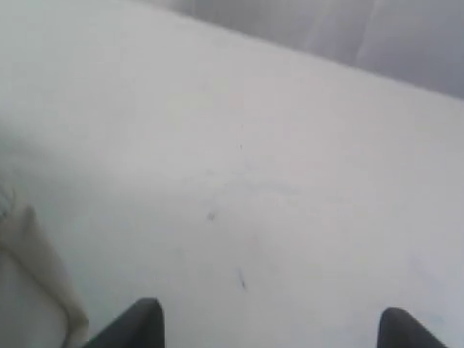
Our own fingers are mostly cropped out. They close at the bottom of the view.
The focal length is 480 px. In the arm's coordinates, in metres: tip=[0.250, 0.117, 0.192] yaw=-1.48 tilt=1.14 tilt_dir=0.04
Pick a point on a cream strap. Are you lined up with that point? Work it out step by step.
Cream strap: at (44, 272)
Where the gripper would land, going straight down: below the picture
Gap right in the picture ≈ -0.115 m
Gap up in the picture ≈ 0.108 m
Picture right, in the arm's axes = (cos(yaw), sin(yaw)) = (cos(-1.48), sin(-1.48)) = (0.091, -0.996)
Picture up, in the arm's axes = (-sin(yaw), cos(yaw)) = (0.996, 0.091)
Move = gap right × picture right + gap up × picture up = -0.115 × (0.091, -0.996) + 0.108 × (0.996, 0.091) = (0.097, 0.124) m
New position = tip + move = (0.250, 0.117) + (0.097, 0.124) = (0.347, 0.241) m
Distance to move = √(0.097² + 0.124²) = 0.157 m
Lined up (within 0.02 m)? 0.157 ≥ 0.02, so no
